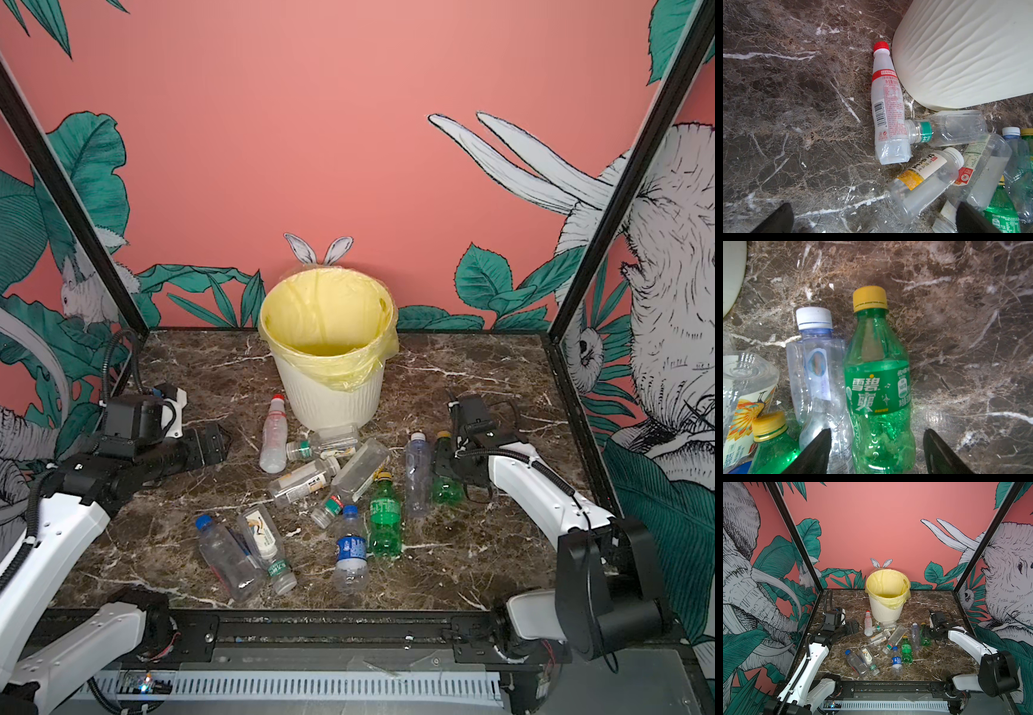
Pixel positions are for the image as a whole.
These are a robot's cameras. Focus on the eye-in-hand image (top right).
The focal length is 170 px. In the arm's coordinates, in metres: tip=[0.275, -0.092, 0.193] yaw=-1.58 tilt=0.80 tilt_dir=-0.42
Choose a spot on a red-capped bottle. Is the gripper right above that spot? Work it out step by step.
Red-capped bottle: at (887, 106)
Going straight down, the gripper lands at: (829, 180)
Error right in the image ~ 0.072 m
Error up in the image ~ 0.104 m
Image right, in the arm's axes = (cos(yaw), sin(yaw)) = (cos(-1.58), sin(-1.58)) = (-0.009, -1.000)
Image up, in the arm's axes = (-sin(yaw), cos(yaw)) = (1.000, -0.009)
Move = error right * image right + error up * image up = 0.072 * (-0.009, -1.000) + 0.104 * (1.000, -0.009) = (0.103, -0.073) m
New position = tip + move = (0.275, -0.092) + (0.103, -0.073) = (0.378, -0.165) m
Length of the move = sqrt(0.103**2 + (-0.073)**2) = 0.126 m
Lined up (within 0.02 m)? 0.126 >= 0.02, so no
